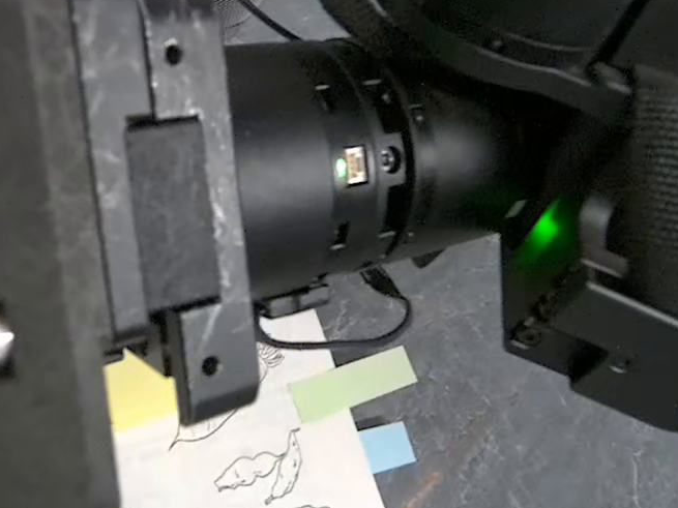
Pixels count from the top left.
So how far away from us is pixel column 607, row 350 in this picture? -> Roughly 16 centimeters
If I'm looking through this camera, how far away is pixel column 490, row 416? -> Roughly 45 centimeters
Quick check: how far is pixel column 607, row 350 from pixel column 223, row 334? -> Roughly 9 centimeters
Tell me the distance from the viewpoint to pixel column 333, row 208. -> Roughly 14 centimeters
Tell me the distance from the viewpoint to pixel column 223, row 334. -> Roughly 11 centimeters
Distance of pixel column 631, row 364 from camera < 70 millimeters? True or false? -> False
